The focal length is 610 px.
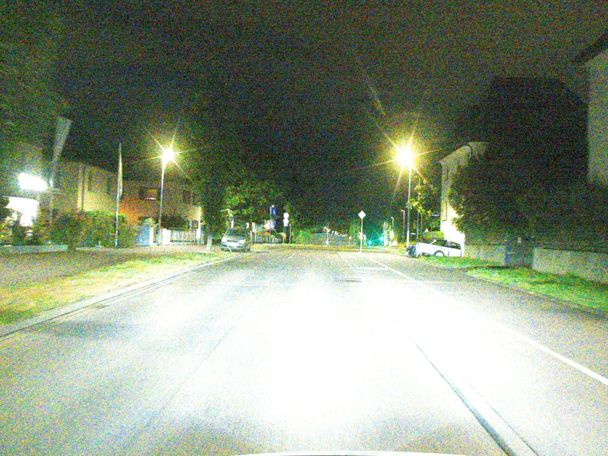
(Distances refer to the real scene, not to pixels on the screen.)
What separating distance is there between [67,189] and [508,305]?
38.4m

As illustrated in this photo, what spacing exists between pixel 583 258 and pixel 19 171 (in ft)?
50.3

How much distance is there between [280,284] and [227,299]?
3944 mm

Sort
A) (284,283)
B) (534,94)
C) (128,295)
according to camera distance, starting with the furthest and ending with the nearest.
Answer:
(534,94), (284,283), (128,295)

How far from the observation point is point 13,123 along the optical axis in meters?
9.57

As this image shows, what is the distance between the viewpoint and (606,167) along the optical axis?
20.8 meters

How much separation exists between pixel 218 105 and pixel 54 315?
21.3 meters

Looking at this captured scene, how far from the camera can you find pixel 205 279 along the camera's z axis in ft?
59.5

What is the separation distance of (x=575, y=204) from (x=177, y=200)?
5013cm

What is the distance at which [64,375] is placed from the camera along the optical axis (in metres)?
6.53

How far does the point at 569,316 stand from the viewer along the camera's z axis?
37.2 feet

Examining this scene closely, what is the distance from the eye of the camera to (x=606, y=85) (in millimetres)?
20888

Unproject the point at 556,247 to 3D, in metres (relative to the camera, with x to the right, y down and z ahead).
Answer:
(8.48, 0.63, 20.31)

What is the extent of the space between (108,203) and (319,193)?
106 ft

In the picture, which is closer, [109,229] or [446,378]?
[446,378]

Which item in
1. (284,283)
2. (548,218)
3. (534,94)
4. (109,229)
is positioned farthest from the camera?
(534,94)

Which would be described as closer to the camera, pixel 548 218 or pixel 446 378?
pixel 446 378

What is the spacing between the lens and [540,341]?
8.62 m

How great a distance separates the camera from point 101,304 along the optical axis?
39.3ft

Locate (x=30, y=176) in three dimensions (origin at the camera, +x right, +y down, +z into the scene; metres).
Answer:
(-16.00, -2.89, 36.49)

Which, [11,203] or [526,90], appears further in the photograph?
[526,90]

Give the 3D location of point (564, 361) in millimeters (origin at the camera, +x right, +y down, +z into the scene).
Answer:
(3106, 1525, 7230)

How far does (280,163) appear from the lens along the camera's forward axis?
187ft
